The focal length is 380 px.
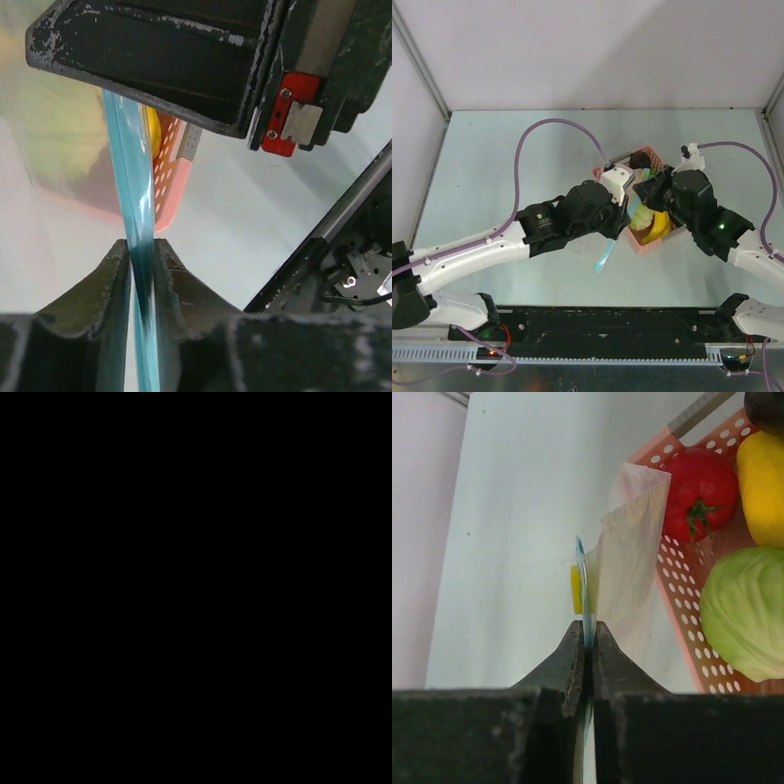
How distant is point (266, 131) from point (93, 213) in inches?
10.79

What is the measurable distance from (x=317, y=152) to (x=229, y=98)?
0.36 metres

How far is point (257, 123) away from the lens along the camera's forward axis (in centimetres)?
9.6

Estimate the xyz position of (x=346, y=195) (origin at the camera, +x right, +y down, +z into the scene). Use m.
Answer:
(0.166, 0.000, 0.449)

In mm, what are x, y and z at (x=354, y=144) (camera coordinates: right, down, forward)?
(181, -59, 464)

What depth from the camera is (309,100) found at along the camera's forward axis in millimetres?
92

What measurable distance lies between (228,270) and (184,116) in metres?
0.29

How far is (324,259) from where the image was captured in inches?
16.37

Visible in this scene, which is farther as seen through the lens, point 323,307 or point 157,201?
point 323,307

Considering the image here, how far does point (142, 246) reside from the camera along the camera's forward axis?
129mm

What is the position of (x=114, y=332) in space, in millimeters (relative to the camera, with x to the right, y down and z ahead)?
(-18, 30, 81)

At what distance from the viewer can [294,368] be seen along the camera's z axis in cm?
3.2

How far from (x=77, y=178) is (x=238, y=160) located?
17.0 centimetres

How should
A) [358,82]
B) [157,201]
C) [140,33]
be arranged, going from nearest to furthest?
[358,82], [140,33], [157,201]

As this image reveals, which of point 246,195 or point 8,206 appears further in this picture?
point 246,195

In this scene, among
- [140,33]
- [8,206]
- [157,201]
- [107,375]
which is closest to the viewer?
[107,375]

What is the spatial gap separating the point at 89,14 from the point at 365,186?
40.8 cm

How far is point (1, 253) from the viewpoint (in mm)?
311

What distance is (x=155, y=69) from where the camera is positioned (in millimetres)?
114

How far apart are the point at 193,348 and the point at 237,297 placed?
353 millimetres

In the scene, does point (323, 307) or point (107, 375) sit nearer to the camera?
point (107, 375)

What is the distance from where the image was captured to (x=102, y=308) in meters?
0.08

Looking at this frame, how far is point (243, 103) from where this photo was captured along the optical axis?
0.11 meters
